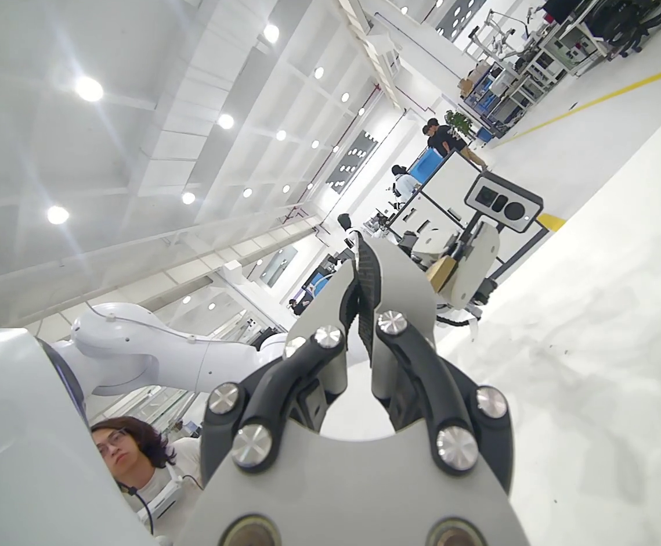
If you stretched a string from the point at x=378, y=244 straight to the padlock @ x=441, y=271, how long would it be (centimeters)? Tell me briefly.
Answer:
About 7.6 cm.
Which of the two, the padlock @ x=441, y=271 or the point at x=620, y=390, is further from the camera? Tell me briefly.
Answer:
The point at x=620, y=390.
Is the distance from the camera to the point at x=112, y=325 greater than the distance to the point at x=612, y=24? True or false?
Answer:
False.
The point at x=378, y=244 and the point at x=461, y=385: which of them is farther from the lens? Tell me briefly.
Answer:
The point at x=378, y=244 is further away.
